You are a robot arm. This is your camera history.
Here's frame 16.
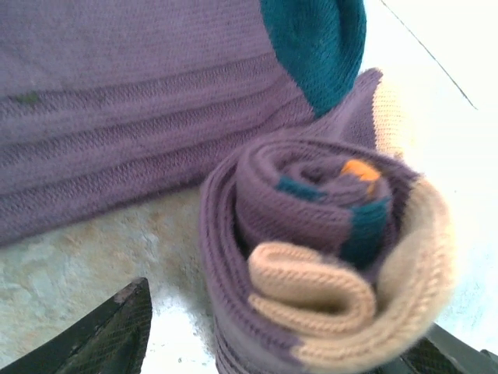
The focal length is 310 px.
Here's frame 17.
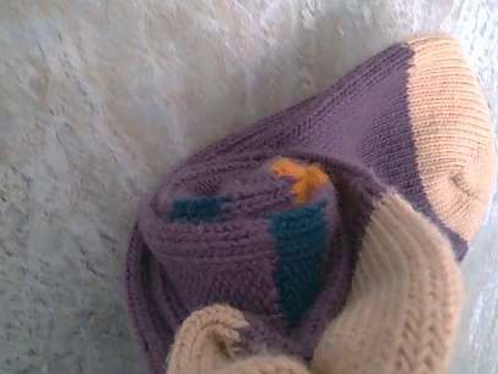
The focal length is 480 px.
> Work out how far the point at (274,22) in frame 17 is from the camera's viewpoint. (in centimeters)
11.5cm
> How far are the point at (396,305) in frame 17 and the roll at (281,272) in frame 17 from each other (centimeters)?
1.8cm
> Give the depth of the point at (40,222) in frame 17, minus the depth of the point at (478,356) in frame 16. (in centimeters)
3.4cm
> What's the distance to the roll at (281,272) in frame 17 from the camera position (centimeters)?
7.4cm
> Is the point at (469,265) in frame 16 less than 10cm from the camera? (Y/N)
N
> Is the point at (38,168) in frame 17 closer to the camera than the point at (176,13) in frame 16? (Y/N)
Y
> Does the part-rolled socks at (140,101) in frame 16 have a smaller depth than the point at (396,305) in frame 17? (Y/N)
N
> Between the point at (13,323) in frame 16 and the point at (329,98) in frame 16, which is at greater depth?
the point at (329,98) in frame 16
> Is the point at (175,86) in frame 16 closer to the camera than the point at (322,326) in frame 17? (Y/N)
N
